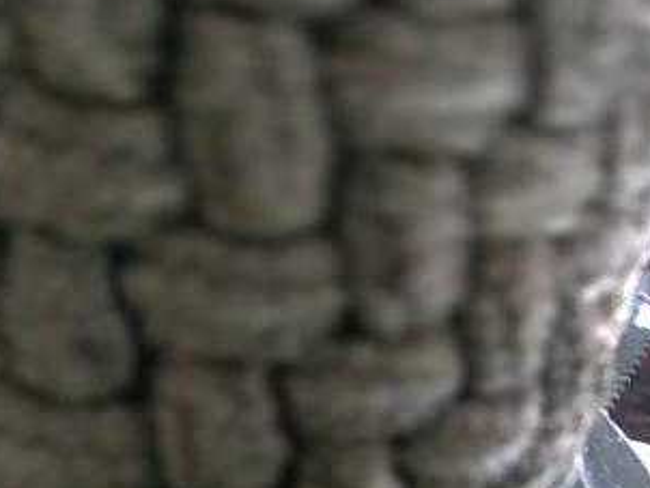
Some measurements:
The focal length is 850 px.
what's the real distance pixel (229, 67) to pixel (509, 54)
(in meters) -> ~0.016 metres
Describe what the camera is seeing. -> A thick, woven surface in dull grey-brown fills most of the view, with strands crossing over and under each other in a basket-like pattern. It is blurry and rather dark. At the right edge there is a brighter area with part of something grey that has a toothed edge.
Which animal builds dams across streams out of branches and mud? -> Beavers build dams from branches and mud.
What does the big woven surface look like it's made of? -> It looks like thick strands of natural fibre or cord woven together.
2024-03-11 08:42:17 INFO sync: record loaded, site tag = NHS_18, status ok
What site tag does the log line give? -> The site tag is NHS_18.
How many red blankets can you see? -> There are no red blankets in view.
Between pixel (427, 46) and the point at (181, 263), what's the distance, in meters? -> ~0.018 metres
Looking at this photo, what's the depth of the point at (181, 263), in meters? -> ~0.049 metres
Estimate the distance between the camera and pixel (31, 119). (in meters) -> ~0.048 metres
